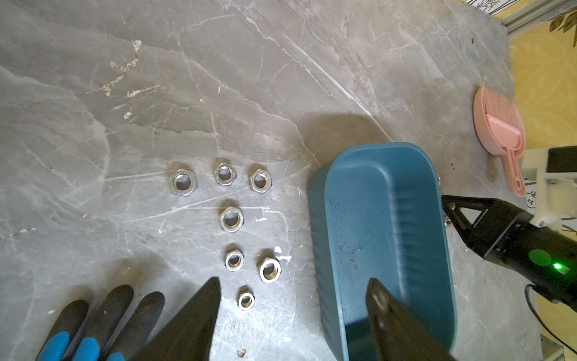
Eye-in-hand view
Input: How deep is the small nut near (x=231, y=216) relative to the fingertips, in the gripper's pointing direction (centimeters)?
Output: Something like 11.6 centimeters.
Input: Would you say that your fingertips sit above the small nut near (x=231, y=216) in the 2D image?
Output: No.
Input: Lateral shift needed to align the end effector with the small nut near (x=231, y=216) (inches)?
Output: About 2.5 inches to the left, I think.
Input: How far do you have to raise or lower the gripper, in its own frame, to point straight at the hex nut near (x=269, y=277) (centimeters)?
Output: It's 10.9 centimeters down.
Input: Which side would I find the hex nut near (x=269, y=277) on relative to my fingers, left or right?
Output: Left, as far as I can tell.
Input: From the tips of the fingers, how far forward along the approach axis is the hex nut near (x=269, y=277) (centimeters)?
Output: 9.0 centimeters ahead.
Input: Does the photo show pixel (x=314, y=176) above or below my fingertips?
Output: Pixel (x=314, y=176) appears above the fingertips in the photo.
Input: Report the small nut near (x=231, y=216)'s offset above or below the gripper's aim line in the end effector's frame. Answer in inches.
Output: Move the gripper 1.9 inches down.
